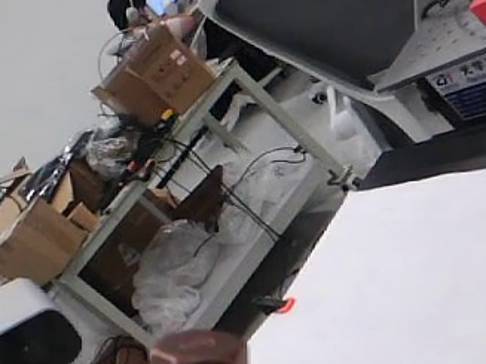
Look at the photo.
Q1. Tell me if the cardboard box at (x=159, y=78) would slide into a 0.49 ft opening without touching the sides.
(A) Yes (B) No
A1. (B)

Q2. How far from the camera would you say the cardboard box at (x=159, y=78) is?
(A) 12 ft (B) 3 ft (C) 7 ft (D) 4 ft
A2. (C)

